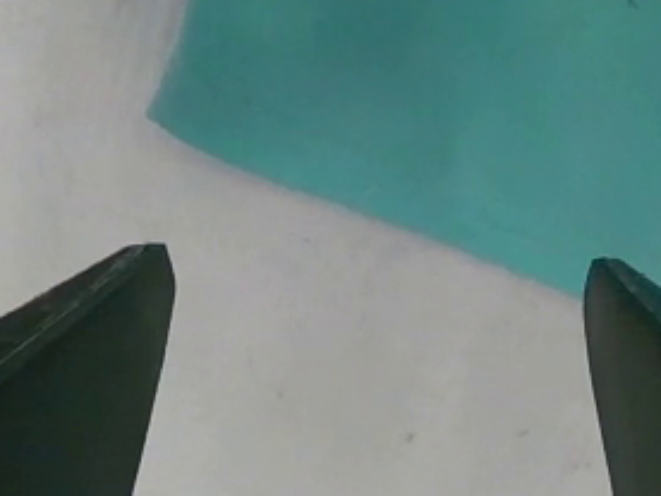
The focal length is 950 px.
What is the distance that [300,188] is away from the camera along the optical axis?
216 mm

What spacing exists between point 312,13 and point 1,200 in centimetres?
8.7

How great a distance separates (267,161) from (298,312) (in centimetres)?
4.2

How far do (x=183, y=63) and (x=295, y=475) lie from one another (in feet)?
0.395

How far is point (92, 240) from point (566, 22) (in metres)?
0.120

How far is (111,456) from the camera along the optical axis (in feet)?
0.428

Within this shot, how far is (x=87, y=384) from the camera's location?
0.393 ft

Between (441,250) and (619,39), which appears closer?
(619,39)

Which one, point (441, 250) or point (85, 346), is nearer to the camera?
point (85, 346)

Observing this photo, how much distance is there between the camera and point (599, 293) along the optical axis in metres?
0.136

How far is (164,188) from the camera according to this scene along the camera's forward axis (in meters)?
0.219

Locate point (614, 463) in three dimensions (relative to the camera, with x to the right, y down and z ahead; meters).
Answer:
(0.039, 0.029, 0.129)

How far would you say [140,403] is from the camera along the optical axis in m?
0.143

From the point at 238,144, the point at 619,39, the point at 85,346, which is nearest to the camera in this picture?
the point at 85,346

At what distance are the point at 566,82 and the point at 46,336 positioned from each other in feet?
0.422

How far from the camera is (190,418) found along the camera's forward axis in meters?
0.256

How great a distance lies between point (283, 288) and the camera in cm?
23.1

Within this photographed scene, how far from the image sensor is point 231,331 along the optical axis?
24.0 cm

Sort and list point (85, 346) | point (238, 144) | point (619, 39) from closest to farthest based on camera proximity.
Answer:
1. point (85, 346)
2. point (619, 39)
3. point (238, 144)

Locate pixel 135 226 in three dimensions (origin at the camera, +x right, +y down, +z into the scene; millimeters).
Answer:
(-45, -5, 225)

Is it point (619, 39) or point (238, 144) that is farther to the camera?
point (238, 144)

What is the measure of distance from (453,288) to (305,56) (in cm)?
6.8

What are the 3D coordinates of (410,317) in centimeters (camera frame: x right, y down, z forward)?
(2.0, 1.7, 23.3)
